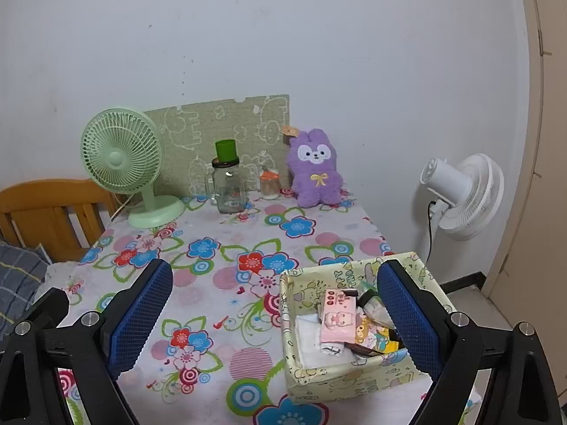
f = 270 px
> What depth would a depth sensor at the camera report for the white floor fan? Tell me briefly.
65.7 cm from the camera.
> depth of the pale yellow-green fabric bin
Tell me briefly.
34.2 cm from the camera.
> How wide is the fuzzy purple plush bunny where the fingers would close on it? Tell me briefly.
11.8 cm or so.
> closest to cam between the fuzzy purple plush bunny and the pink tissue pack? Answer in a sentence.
The pink tissue pack is nearer.
